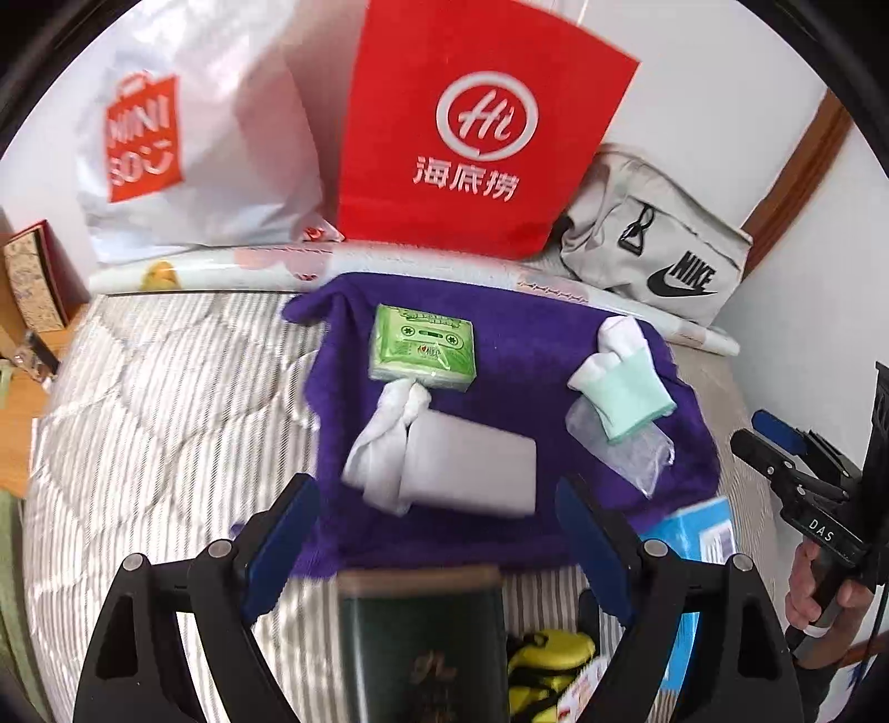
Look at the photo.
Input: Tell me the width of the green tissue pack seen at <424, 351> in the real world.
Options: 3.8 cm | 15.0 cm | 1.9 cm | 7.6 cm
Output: 7.6 cm
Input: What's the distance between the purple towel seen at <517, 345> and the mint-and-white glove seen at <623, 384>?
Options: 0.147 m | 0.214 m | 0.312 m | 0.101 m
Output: 0.101 m
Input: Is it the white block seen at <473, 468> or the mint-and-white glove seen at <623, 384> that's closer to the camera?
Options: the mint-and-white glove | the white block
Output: the white block
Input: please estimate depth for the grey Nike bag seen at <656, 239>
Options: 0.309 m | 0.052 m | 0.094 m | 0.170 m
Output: 0.309 m
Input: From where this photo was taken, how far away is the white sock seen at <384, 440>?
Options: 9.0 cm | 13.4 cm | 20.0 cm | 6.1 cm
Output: 20.0 cm
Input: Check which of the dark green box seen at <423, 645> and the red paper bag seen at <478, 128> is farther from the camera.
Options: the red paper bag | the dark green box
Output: the red paper bag
